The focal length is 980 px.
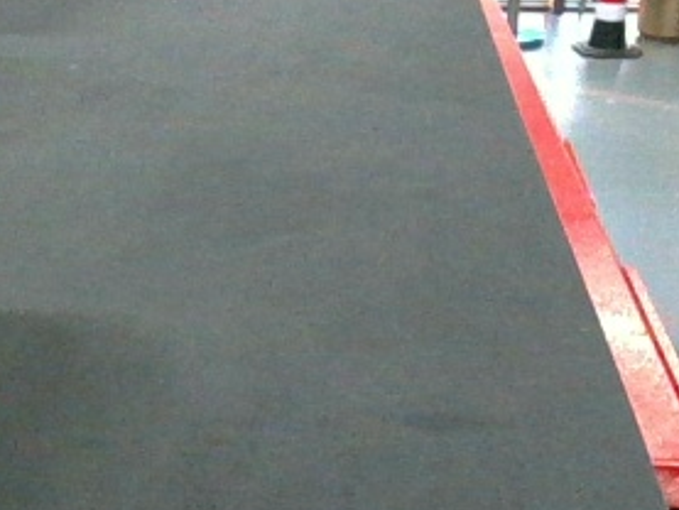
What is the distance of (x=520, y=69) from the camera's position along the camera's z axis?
1.14 m

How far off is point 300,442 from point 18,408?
15.2 centimetres

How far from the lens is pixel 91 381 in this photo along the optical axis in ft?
1.75

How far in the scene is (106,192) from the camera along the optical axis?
79.9 cm

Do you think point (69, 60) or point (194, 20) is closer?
point (69, 60)

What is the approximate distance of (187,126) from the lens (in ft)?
3.12

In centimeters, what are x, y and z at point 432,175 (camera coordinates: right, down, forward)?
(7.8, -6.6, 83.3)

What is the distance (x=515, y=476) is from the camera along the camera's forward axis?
45.7 centimetres

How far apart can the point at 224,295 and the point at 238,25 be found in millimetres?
788

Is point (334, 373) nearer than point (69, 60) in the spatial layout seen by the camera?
Yes

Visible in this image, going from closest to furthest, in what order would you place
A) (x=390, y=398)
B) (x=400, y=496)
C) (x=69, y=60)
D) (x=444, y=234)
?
(x=400, y=496)
(x=390, y=398)
(x=444, y=234)
(x=69, y=60)

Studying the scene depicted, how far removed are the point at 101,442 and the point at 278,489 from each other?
9.7 centimetres

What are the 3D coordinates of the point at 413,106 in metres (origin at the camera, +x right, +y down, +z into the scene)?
(0.074, -0.148, 1.006)

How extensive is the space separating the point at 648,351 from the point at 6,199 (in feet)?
1.66

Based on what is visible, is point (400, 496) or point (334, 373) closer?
point (400, 496)

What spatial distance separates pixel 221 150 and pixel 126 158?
3.31 inches

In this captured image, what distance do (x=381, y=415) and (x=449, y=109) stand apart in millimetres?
551

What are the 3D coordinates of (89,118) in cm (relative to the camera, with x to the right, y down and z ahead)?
(-24.3, -13.1, 97.5)

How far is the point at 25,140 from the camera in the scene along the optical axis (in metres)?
0.91

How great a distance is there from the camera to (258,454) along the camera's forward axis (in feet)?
1.55

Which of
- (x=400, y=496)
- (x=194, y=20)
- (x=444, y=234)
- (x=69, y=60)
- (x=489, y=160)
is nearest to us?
(x=400, y=496)

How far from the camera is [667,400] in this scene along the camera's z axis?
1.703 ft

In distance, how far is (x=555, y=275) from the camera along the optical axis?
0.66 m
